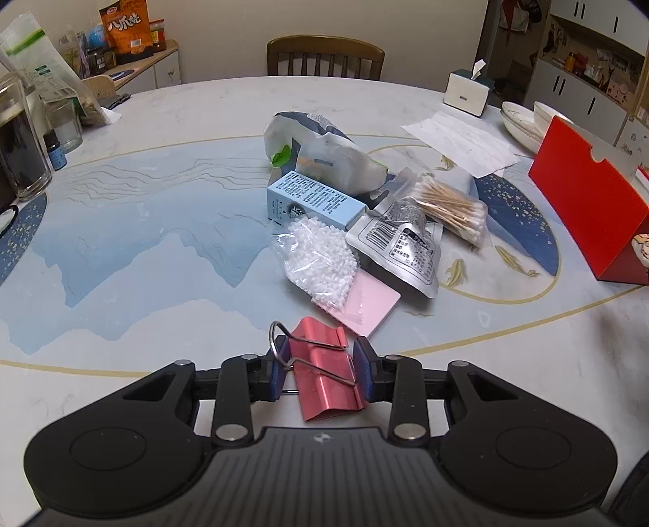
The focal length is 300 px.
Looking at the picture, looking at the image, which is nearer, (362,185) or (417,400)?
(417,400)

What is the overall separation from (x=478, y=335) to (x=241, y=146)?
0.310 metres

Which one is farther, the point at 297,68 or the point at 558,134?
the point at 297,68

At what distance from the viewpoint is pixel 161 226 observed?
0.769 feet

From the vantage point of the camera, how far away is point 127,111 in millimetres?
424

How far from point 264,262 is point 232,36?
1.159m

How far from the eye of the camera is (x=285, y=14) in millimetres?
846

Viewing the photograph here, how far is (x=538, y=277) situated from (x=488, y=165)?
198mm

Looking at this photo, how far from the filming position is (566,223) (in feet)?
0.957

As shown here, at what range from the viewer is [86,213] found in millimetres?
241

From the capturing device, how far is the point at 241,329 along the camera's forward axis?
18.1 cm

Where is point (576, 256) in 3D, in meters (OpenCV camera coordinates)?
(0.294, -0.017, 0.260)

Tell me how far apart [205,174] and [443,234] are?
0.238 meters

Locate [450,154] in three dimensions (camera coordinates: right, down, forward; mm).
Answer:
(172, -156, 361)

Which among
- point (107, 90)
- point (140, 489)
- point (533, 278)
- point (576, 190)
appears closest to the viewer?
point (140, 489)

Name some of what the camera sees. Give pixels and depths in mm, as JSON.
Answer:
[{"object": "bench", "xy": [121, 243], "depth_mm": 218}, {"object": "red binder clip", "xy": [324, 377], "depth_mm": 141}]

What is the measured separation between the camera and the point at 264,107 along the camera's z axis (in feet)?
1.358

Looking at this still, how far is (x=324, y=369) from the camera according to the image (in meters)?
0.142
